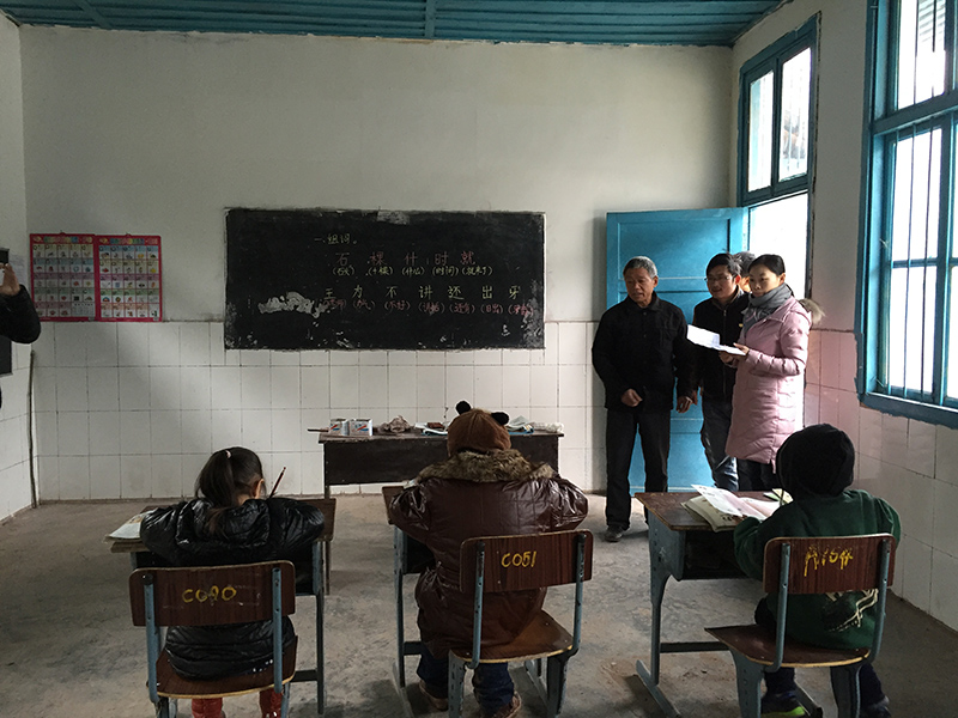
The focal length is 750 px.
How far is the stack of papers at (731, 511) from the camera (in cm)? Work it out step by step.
Edges: (682, 503), (763, 520)
Real span ≈ 27.0 cm
Span in the image = sqrt((763 - 682)^2 + (520 - 503)^2) = 83 px
Distance from the camera = focal length * real span / span in the image = 750 * 27.0 / 83 = 244.0 cm
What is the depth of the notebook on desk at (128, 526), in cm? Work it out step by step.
Edges: (109, 539), (145, 514)
Real span ≈ 13.3 cm
Span in the image = sqrt((145 - 109)^2 + (539 - 514)^2) = 44 px
Distance from the camera = focal length * real span / span in the image = 750 * 13.3 / 44 = 226.7 cm
